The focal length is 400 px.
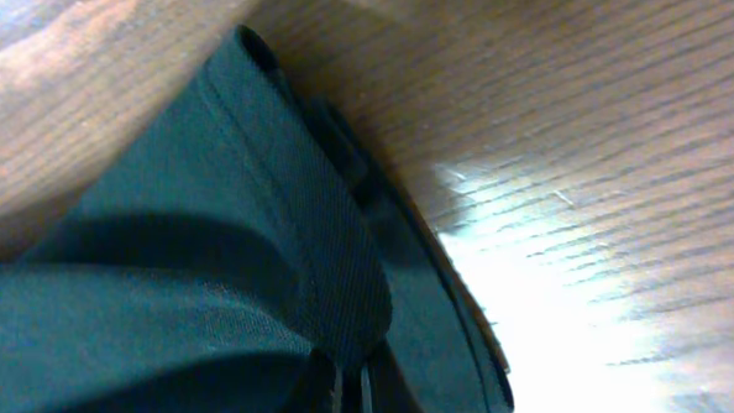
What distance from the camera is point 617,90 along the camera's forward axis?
4.25 inches

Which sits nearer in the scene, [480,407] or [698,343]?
[698,343]

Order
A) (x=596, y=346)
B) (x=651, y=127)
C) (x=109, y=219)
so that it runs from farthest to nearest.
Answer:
(x=109, y=219)
(x=596, y=346)
(x=651, y=127)

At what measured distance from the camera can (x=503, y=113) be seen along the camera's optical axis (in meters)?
0.117

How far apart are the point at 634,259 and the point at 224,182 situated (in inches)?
5.22

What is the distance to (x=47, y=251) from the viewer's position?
6.81 inches

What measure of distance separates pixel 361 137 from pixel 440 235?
42mm

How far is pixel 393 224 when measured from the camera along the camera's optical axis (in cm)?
13.4

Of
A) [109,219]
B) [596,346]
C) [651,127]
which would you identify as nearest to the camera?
[651,127]

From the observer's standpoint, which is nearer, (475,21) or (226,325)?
(475,21)

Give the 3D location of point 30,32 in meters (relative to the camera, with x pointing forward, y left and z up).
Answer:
(0.144, 0.124, 0.064)

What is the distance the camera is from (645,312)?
129 mm

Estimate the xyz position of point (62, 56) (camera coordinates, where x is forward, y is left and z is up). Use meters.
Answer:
(0.144, 0.113, 0.056)

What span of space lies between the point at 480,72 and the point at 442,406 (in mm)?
123

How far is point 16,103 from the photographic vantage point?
0.157 metres

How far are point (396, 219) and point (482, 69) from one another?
52 mm

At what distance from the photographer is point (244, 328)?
0.146 metres

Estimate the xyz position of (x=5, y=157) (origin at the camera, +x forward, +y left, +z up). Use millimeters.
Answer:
(170, 159, 21)

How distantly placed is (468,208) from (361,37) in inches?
2.44

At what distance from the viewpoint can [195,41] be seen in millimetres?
130

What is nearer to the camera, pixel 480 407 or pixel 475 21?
pixel 475 21

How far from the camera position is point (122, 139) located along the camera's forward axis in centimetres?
15.2

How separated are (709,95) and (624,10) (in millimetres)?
31
